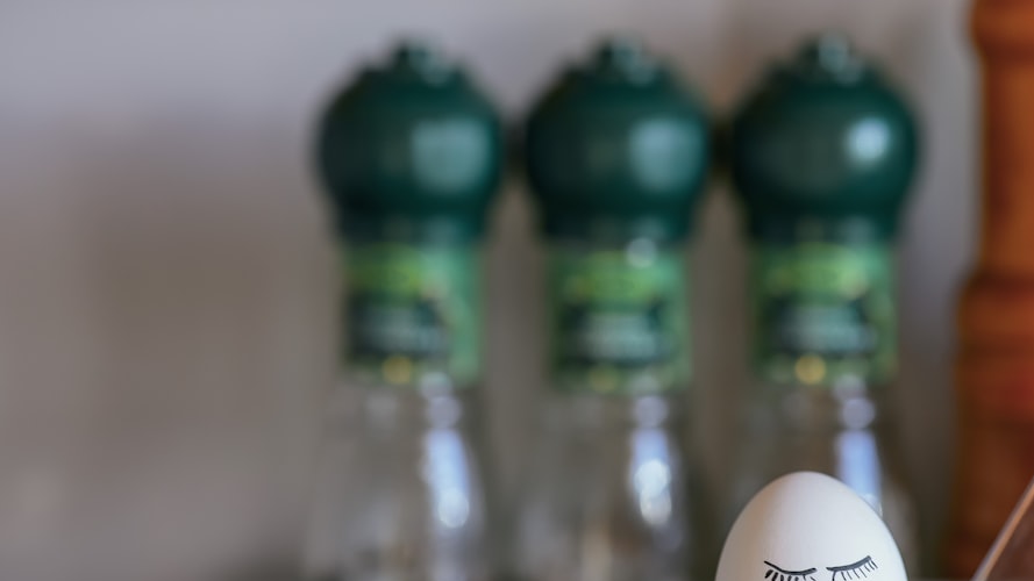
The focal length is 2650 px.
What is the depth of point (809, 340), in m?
0.85
